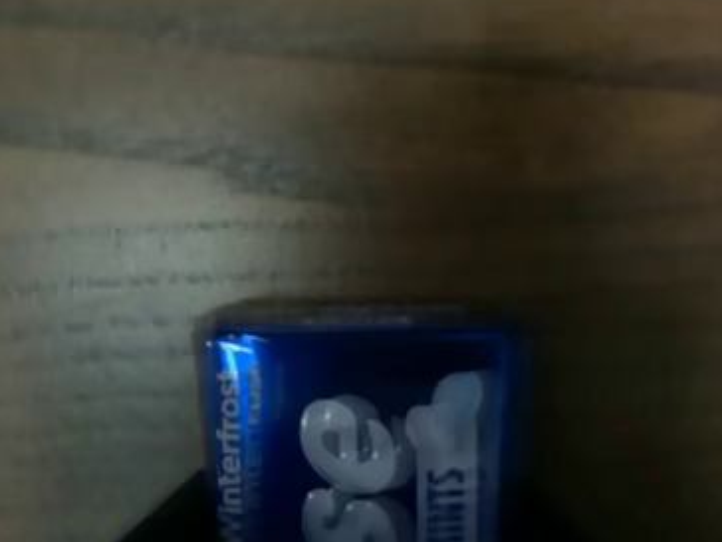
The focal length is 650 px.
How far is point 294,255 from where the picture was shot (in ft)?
0.31

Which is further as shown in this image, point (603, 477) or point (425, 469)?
point (603, 477)

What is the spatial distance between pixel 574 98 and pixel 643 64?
0.01 metres

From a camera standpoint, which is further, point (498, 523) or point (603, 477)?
point (603, 477)

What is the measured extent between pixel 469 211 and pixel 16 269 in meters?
0.07

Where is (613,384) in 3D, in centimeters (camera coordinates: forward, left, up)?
(9.5, -3.7, -1.7)

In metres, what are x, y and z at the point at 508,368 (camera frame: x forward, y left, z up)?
(0.070, -0.016, -0.011)

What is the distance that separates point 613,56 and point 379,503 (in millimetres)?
69

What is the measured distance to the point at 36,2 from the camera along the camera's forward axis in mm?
94

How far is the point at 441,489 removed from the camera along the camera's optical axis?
2.77 inches

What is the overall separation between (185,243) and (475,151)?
44 millimetres

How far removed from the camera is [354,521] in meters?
0.07

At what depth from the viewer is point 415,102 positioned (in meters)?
0.09

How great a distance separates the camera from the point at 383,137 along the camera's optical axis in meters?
0.09

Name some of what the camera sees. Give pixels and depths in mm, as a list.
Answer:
- blue mint pack (367, 449): 71 mm

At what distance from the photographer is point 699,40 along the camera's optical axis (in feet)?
0.30

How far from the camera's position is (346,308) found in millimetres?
89
